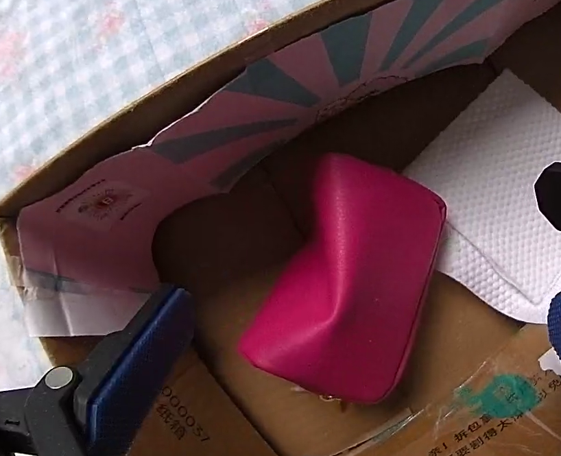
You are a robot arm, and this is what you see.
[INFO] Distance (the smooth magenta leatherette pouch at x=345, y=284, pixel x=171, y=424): 0.092 m.
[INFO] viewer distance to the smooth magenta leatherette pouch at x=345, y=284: 0.157 m.
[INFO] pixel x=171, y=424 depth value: 0.156 m.
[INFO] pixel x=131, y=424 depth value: 0.088 m.
